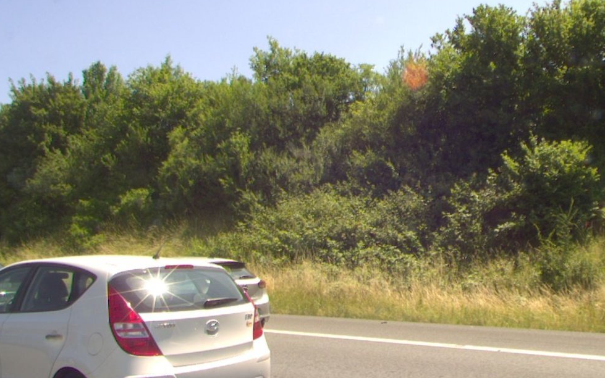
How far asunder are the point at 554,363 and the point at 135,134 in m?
32.3

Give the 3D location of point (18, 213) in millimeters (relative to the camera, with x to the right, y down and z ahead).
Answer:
(-16392, 1465, 36990)

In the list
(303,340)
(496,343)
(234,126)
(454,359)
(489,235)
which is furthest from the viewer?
(234,126)

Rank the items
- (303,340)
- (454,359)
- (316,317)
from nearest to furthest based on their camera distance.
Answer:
(454,359)
(303,340)
(316,317)

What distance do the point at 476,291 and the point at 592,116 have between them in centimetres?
1088

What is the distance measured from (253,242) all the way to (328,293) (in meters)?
8.53

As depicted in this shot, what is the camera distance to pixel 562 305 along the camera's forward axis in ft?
44.1

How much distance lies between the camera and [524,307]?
13.1 meters

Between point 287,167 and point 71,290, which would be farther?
point 287,167

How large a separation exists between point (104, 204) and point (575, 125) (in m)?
23.7

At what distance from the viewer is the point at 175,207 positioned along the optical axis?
31.5 m

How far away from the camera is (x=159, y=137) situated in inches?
1406

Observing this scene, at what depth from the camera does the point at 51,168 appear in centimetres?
3768

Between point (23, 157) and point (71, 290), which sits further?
point (23, 157)

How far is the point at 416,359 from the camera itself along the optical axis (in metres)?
8.41

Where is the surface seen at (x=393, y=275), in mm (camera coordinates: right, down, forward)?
(2828, 2584, 18531)

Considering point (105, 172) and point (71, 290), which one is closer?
point (71, 290)

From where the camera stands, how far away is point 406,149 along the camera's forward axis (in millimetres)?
24809

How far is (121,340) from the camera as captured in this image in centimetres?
449

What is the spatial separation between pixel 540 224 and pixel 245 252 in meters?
11.2

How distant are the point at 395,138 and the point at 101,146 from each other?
69.7 feet

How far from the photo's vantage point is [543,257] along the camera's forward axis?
16.0m

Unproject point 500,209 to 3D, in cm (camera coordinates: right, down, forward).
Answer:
(633, 60, 1892)
